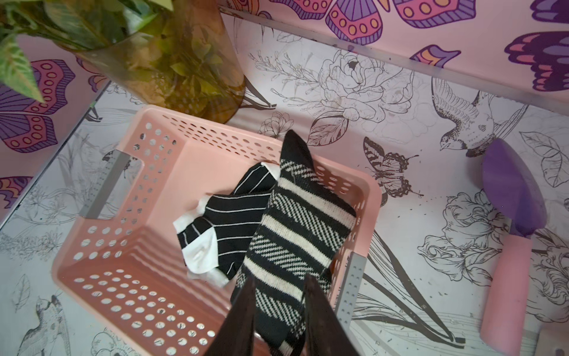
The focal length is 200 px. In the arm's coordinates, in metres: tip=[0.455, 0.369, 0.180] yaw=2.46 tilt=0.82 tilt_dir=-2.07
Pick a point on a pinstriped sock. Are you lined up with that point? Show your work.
Pinstriped sock: at (228, 222)
Where the gripper would land if lowered straight down: (301, 268)
Offset right in the picture ≈ -0.095 m
Offset up in the picture ≈ 0.046 m
Picture right, in the arm's axes = (cos(yaw), sin(yaw)) = (cos(2.46), sin(2.46)) = (-0.777, 0.630)
Picture up, in the arm's axes = (-sin(yaw), cos(yaw)) = (-0.630, -0.777)
Move = offset right × picture right + offset up × picture up = -0.095 × (-0.777, 0.630) + 0.046 × (-0.630, -0.777) = (0.045, -0.096) m
New position = tip + move = (0.455, 0.369) + (0.045, -0.096) = (0.500, 0.273) m
Distance to move = √(0.045² + (-0.096)²) = 0.106 m
Lined up (within 0.02 m)? 0.106 ≥ 0.02, so no
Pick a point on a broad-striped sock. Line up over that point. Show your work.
Broad-striped sock: at (295, 228)
Where the gripper would land if lowered straight down: (301, 268)
Offset right in the picture ≈ -0.004 m
Offset up in the picture ≈ 0.035 m
Picture right, in the arm's axes = (cos(yaw), sin(yaw)) = (cos(2.46), sin(2.46)) = (-0.777, 0.630)
Picture up, in the arm's axes = (-sin(yaw), cos(yaw)) = (-0.630, -0.777)
Move = offset right × picture right + offset up × picture up = -0.004 × (-0.777, 0.630) + 0.035 × (-0.630, -0.777) = (-0.019, -0.030) m
New position = tip + move = (0.455, 0.369) + (-0.019, -0.030) = (0.436, 0.339) m
Distance to move = √((-0.019)² + (-0.030)²) = 0.036 m
Lined up already (within 0.02 m)? 0.036 ≥ 0.02, so no
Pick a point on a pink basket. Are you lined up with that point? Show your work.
Pink basket: at (148, 197)
Where the gripper would land if lowered straight down: (301, 268)
Offset right in the picture ≈ -0.220 m
Offset up in the picture ≈ 0.080 m
Picture right, in the arm's axes = (cos(yaw), sin(yaw)) = (cos(2.46), sin(2.46)) = (-0.777, 0.630)
Picture up, in the arm's axes = (-sin(yaw), cos(yaw)) = (-0.630, -0.777)
Move = offset right × picture right + offset up × picture up = -0.220 × (-0.777, 0.630) + 0.080 × (-0.630, -0.777) = (0.121, -0.201) m
New position = tip + move = (0.455, 0.369) + (0.121, -0.201) = (0.576, 0.168) m
Distance to move = √(0.121² + (-0.201)²) = 0.235 m
Lined up (within 0.02 m)? 0.235 ≥ 0.02, so no
